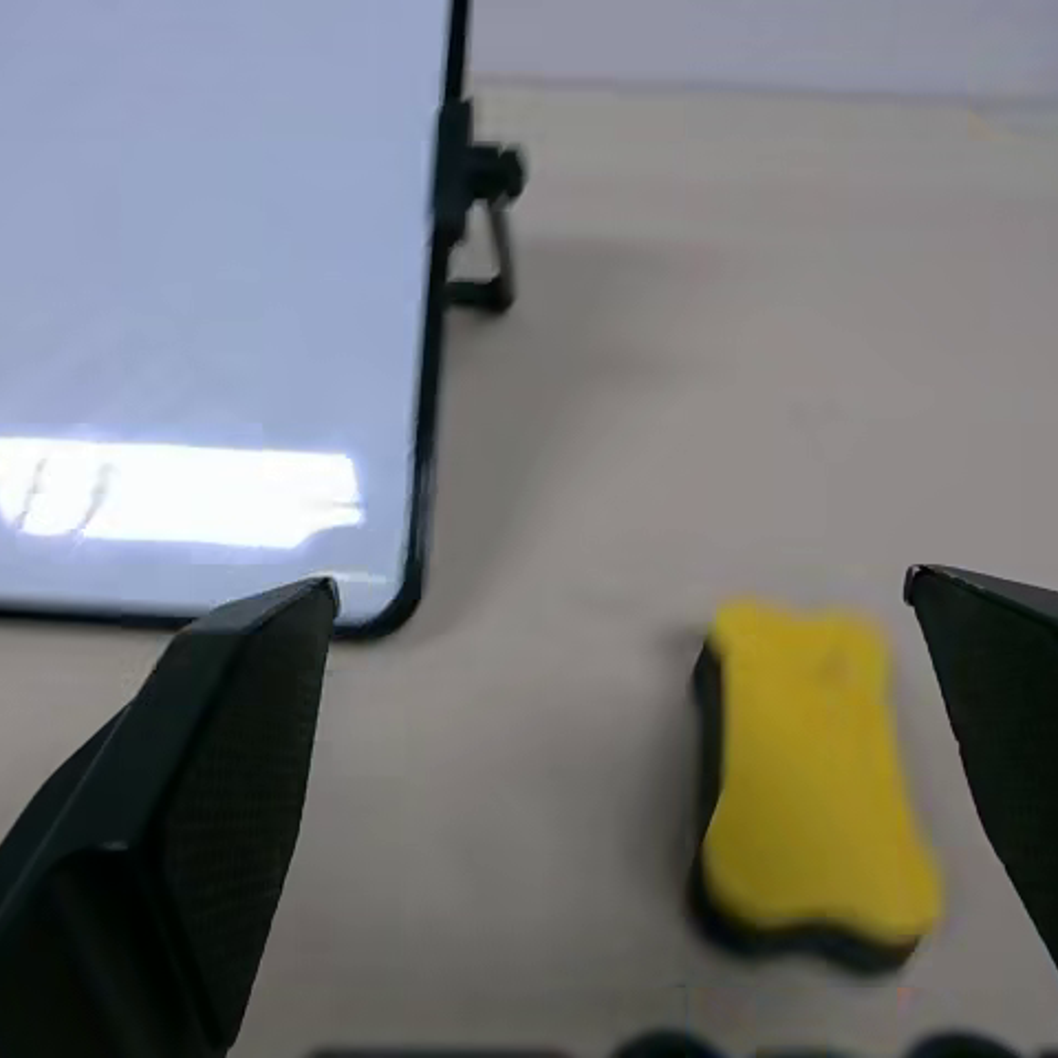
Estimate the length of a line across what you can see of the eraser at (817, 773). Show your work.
Physical size ≈ 7.2 cm
Edges: (814, 954), (821, 612)
Apparent size = √((821 − 814)² + (954 − 612)²) = 342 px
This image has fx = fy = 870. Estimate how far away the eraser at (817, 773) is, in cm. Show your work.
Distance from the camera = focal length × physical size ÷ apparent size = 870 × 7.2 ÷ 342 = 18.3 cm
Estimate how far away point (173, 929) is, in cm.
6.2
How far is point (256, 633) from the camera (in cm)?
7.9
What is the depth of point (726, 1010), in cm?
15.9
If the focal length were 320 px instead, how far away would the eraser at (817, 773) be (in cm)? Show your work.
Distance from the camera = focal length × physical size ÷ apparent size = 320 × 7.2 ÷ 342 = 6.7 cm
